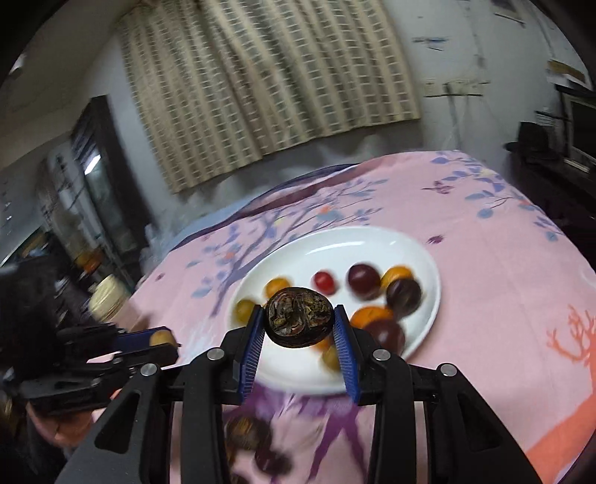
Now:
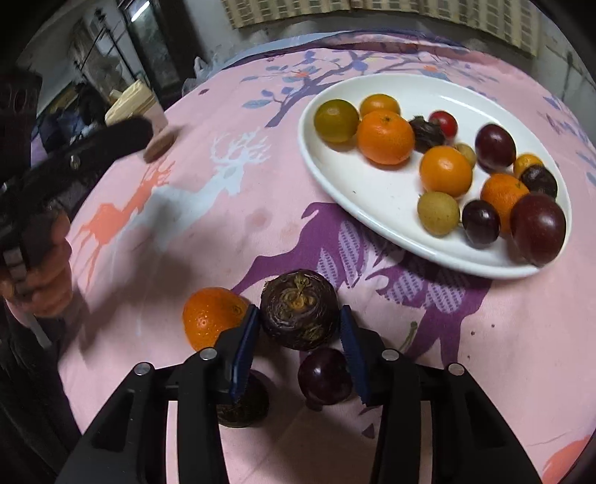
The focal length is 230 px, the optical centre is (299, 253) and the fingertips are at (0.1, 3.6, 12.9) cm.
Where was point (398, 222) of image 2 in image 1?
[305, 374]
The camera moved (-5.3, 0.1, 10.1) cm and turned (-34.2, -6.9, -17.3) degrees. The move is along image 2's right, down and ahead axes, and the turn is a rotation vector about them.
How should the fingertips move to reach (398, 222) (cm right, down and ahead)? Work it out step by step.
In image 1: (305, 374)
Lens distortion: too large to triangulate
Depth by eye ~ 13.6 cm
Right of the camera ~ 6.3 cm
Down from the camera ~ -2.0 cm
Offset = (right, down, depth) - fingertips = (6.3, -2.0, 13.6) - (0.1, 3.6, 12.9) = (6.2, -5.6, 0.7) cm
Would closing now pinch that exact spot? no
